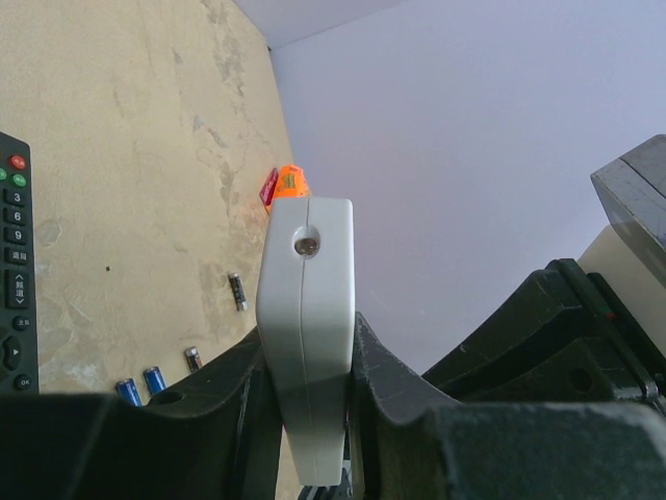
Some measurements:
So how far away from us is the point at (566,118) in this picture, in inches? Approximately 27.3 inches.
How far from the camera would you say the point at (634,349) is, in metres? Estimated at 0.142 metres.
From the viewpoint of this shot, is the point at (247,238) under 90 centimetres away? Yes
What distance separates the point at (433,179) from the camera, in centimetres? It's 75.3 centimetres away.
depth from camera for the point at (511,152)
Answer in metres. The camera is 0.718 metres from the point at (511,152).
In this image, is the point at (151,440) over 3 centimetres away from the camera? Yes
